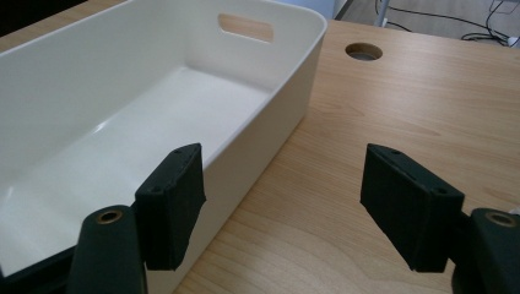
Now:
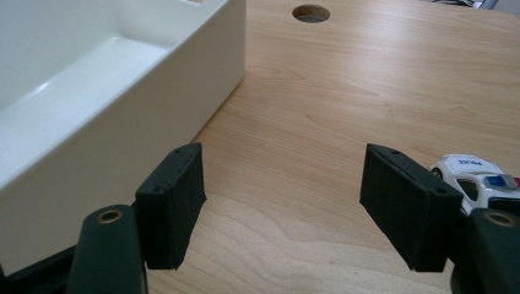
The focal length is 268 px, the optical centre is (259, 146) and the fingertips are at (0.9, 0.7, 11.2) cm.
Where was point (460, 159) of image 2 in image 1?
out of view
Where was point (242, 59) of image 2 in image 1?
[309, 95]
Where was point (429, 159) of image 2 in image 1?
[505, 204]
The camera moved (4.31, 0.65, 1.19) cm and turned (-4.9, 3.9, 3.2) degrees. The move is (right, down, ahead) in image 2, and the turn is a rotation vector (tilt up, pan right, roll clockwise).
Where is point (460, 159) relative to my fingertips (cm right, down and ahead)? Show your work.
In image 1: out of view, so can't triangulate
Depth by eye: about 18.6 cm
Right of the camera: about 14.1 cm
Down from the camera: about 0.9 cm
From the fingertips = (right, down, depth) - fingertips = (14.1, 0.9, 18.6) - (0.9, 0.7, 11.2) = (13.2, 0.2, 7.4) cm
Between the fingers? no
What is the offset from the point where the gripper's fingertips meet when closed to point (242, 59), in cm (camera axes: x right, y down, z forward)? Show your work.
In image 1: (309, 95)
Lens distortion: small
Corrected for the turn = (309, 95) rotated by (4.9, -3.9, -3.2) degrees = (288, 69)
Shift in x = 288 - 242 = 46 px
Pixels from centre = 288 - 259 = 29 px
Depth = (focal length * move right - pixels from centre * move ahead) / shift = (268 * 4.31 - 29 * 1.19) / 46 = (1155.08 - 34.51) / 46 = 1120.57 / 46 = 24.4 cm
Right of the camera = (x - centre x) * depth / focal length = (242 - 259) * 24.4 / 268 = -1.5 cm
Down from the camera = (y - centre y) * depth / focal length = (59 - 146) * 24.4 / 268 = -7.9 cm
From the fingertips = (right, down, depth) - fingertips = (-1.5, -7.9, 24.4) - (0.9, 0.7, 11.2) = (-2.4, -8.6, 13.2) cm
Between the fingers? no
